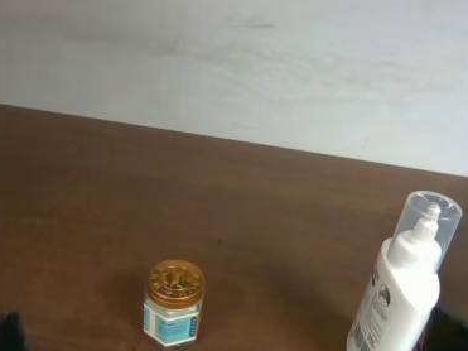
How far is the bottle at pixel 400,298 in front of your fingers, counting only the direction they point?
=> About 10.9 centimeters
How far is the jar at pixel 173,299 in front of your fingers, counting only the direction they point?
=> About 13.7 centimeters
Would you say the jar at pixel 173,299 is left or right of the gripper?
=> Left
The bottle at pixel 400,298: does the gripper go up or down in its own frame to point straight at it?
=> Down
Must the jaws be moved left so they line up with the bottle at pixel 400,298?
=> No
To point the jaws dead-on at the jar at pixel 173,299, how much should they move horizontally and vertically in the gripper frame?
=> Left 3.6 centimeters / down 11.2 centimeters
